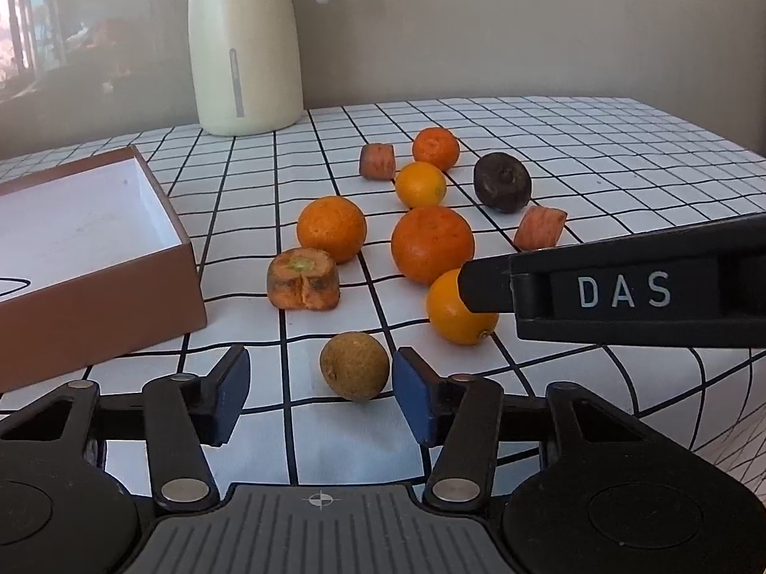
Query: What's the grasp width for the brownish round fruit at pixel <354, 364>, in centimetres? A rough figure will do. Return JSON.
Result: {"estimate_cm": 3}
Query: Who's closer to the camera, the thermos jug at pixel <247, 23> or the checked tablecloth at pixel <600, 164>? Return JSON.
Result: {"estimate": "checked tablecloth"}
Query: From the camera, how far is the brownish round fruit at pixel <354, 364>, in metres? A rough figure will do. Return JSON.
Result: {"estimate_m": 0.16}
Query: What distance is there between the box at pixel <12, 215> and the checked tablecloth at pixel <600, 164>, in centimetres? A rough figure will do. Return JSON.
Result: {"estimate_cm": 53}
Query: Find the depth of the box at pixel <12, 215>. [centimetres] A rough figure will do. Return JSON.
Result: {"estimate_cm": 32}
